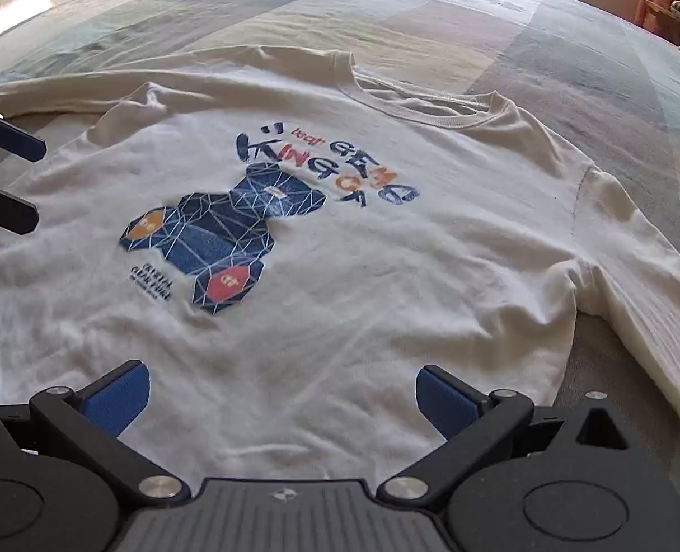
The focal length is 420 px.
Q: Compute the depth of the spot at pixel (x=129, y=51) in camera coordinates. Measure in millimeters. Use a full sentence.
A: Seen from the camera, the spot at pixel (x=129, y=51) lies at a depth of 455mm.
Q: the camera and the spot at pixel (x=533, y=3) more than 400mm apart? Yes or no?
A: yes
Q: Which is closer: the spot at pixel (x=586, y=269), the spot at pixel (x=388, y=461)? Use a full sentence.
A: Comparing how far the spot at pixel (x=586, y=269) and the spot at pixel (x=388, y=461) are from the camera, the nearer is the spot at pixel (x=388, y=461).
Q: Which object has the greater depth, the spot at pixel (x=42, y=212) or the spot at pixel (x=592, y=1)? Use a full sentence.
A: For the spot at pixel (x=42, y=212) versus the spot at pixel (x=592, y=1), the deeper object is the spot at pixel (x=592, y=1).
